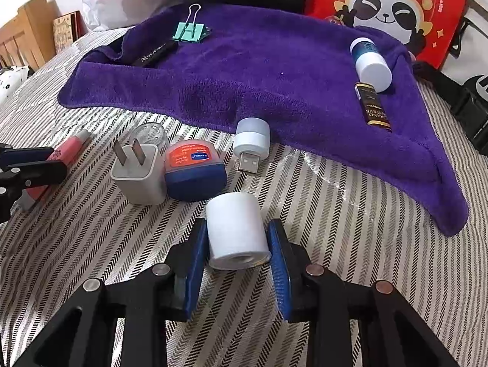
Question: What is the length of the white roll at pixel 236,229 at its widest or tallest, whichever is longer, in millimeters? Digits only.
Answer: 37

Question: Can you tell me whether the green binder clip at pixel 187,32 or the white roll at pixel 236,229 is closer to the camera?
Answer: white roll

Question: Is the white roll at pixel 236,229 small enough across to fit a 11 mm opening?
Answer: no

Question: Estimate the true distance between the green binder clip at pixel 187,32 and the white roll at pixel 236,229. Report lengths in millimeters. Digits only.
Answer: 266

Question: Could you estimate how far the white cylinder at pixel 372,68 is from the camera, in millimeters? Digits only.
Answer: 186

